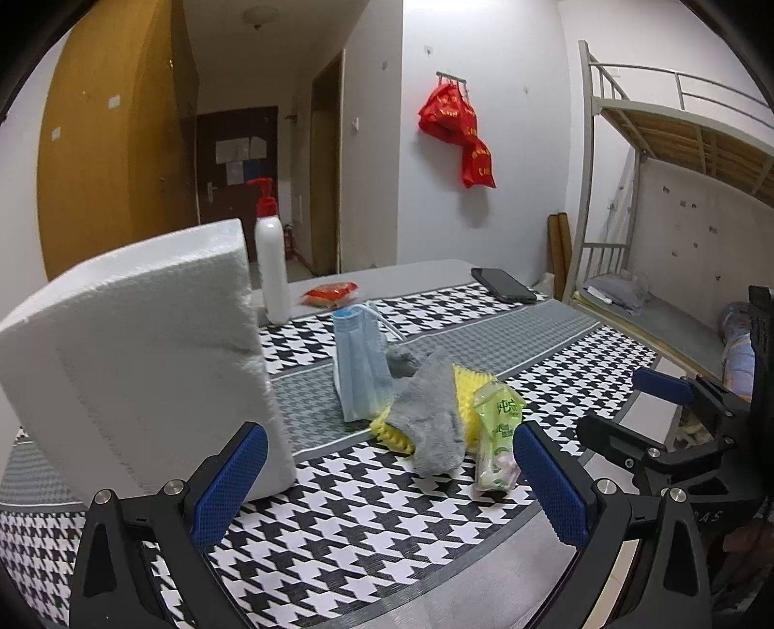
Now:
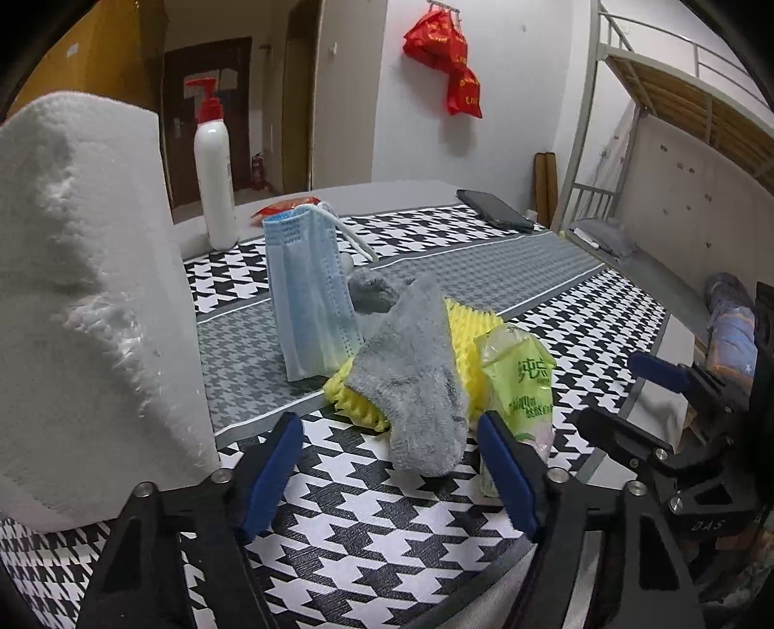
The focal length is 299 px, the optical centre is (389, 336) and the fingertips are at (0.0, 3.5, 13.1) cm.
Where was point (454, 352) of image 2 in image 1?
[459, 401]
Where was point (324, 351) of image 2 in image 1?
[370, 403]
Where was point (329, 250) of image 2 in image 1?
[374, 334]
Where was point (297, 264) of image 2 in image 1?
[356, 345]
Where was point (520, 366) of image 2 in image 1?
[498, 405]
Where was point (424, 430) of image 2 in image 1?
[436, 446]
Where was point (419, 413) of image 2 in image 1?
[433, 437]
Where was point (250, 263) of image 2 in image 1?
[304, 337]
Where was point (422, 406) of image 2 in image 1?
[435, 433]
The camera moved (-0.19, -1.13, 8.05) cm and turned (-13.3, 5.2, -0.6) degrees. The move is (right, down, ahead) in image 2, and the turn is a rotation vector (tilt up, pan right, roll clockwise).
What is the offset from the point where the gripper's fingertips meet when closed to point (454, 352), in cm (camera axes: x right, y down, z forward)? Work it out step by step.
Match in image 1: (459, 401)
Lens distortion: small
With the camera's turn undone = (459, 401) rotated by (13.3, -5.2, 0.6) degrees = (429, 331)
Disparity in x = 429 - 454 = -25 px
Pixels from centre = 429 - 389 = 40 px
Depth = (focal length × move right - pixels from centre × move ahead) / disparity = (299 × (-0.19) - 40 × 8.05) / (-25) = (-56.81 - 322) / (-25) = -378.81 / (-25) = 15.2 cm
Right of the camera = (x - centre x) × depth / focal length = (454 - 389) × 15.2 / 299 = 3.3 cm
Down from the camera = (y - centre y) × depth / focal length = (352 - 336) × 15.2 / 299 = 0.8 cm
From the fingertips = (right, down, depth) - fingertips = (3.3, 0.8, 15.2) - (0.0, 3.5, 13.1) = (3.3, -2.7, 2.1) cm
Between the fingers? no
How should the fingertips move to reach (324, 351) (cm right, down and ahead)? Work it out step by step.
Match in image 1: (370, 403)
Lens distortion: small
With the camera's turn undone = (370, 403) rotated by (13.3, -5.2, 0.6) degrees = (343, 332)
Disparity in x = 343 - 324 = 19 px
Pixels from centre = 343 - 389 = -46 px
Depth = (focal length × move right - pixels from centre × move ahead) / disparity = (299 × (-0.19) - (-46) × 8.05) / 19 = (-56.81 - (-370.3)) / 19 = 313.49 / 19 = 16.5 cm
Right of the camera = (x - centre x) × depth / focal length = (324 - 389) × 16.5 / 299 = -3.6 cm
Down from the camera = (y - centre y) × depth / focal length = (351 - 336) × 16.5 / 299 = 0.8 cm
From the fingertips = (right, down, depth) - fingertips = (-3.6, 0.8, 16.5) - (0.0, 3.5, 13.1) = (-3.6, -2.7, 3.4) cm
Between the fingers? no
